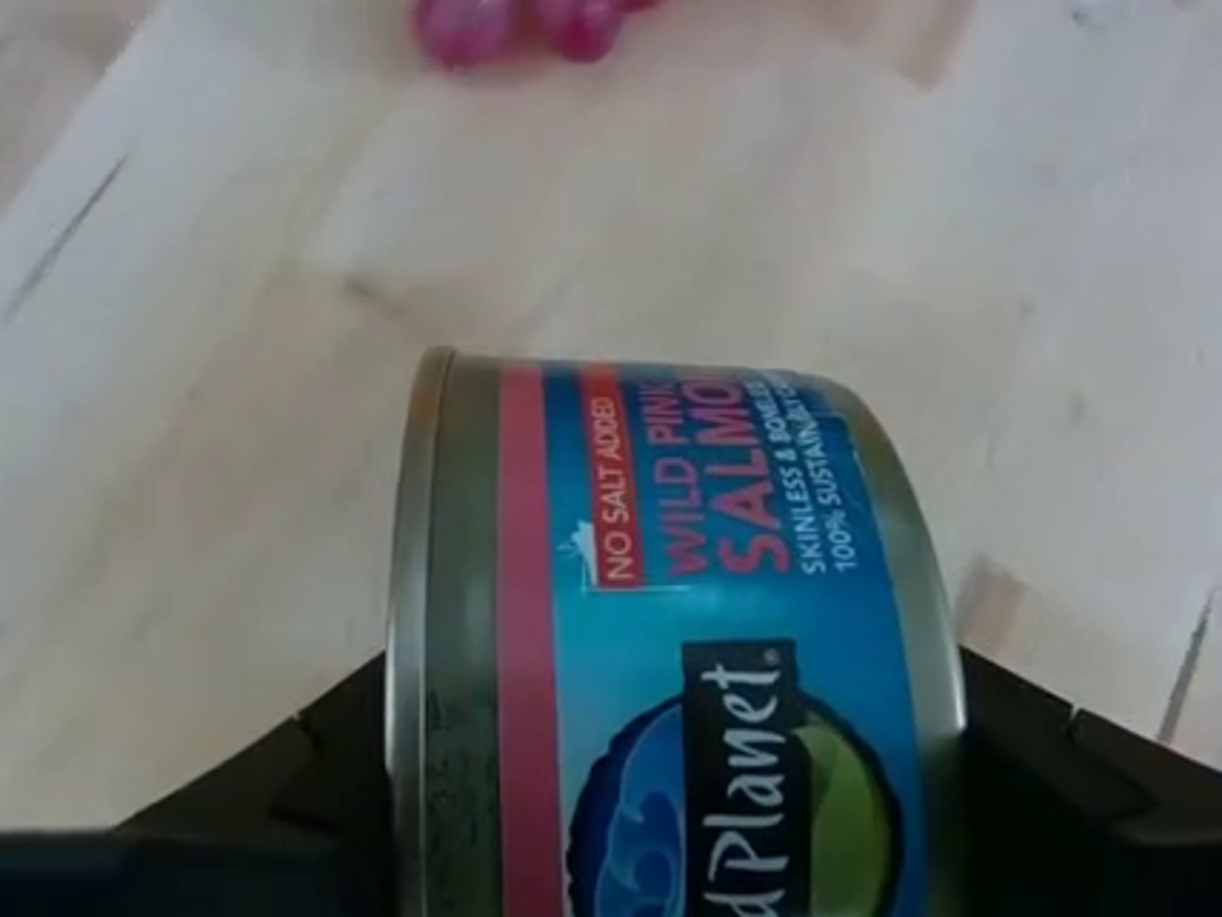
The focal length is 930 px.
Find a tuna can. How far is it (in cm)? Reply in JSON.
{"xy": [678, 704], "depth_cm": 6.8}
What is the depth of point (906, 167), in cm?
17.8
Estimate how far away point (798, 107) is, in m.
0.177
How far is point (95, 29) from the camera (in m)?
0.164
